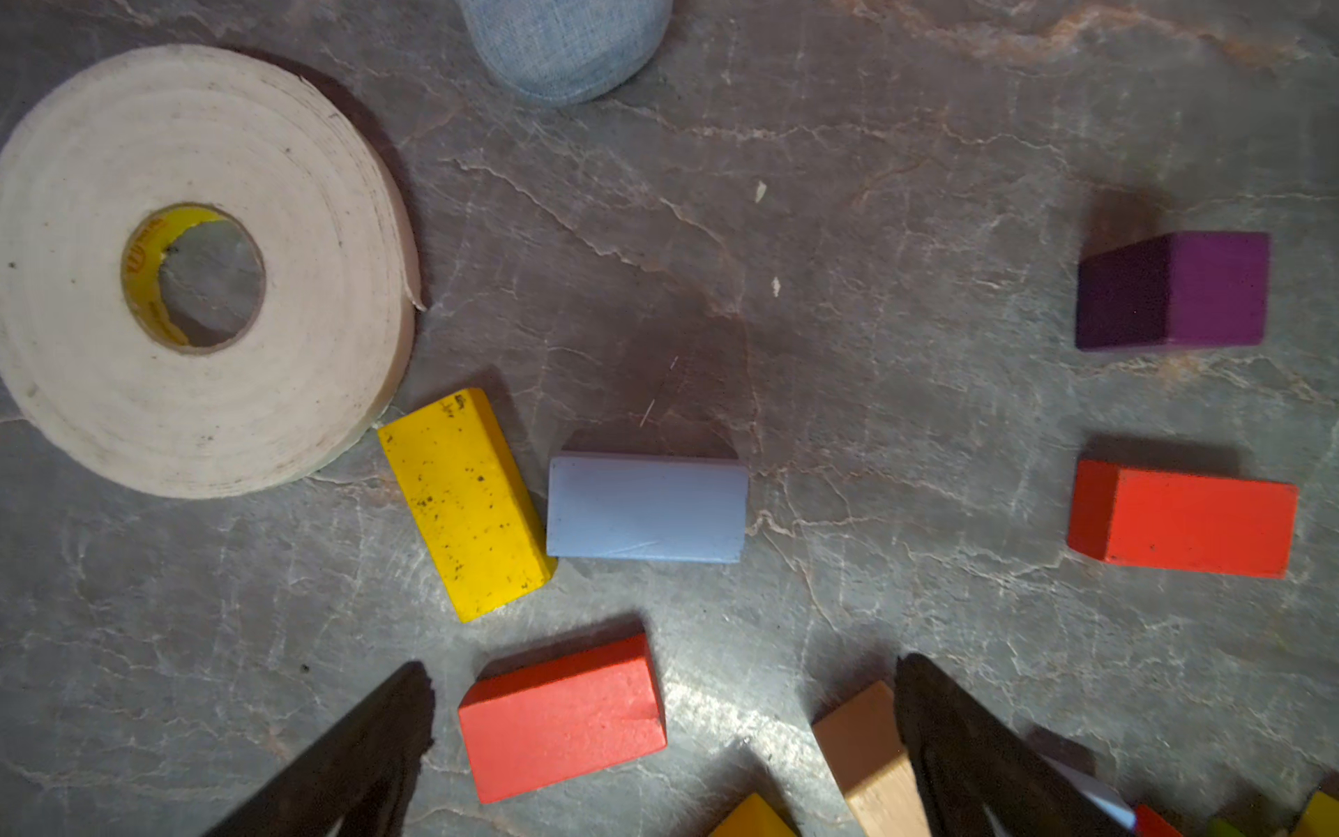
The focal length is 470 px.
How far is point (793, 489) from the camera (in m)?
0.159
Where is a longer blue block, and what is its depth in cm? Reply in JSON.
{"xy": [630, 507], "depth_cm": 14.2}
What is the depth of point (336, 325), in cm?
14.0
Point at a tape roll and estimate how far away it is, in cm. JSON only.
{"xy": [178, 137], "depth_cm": 13.7}
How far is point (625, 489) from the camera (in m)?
0.141
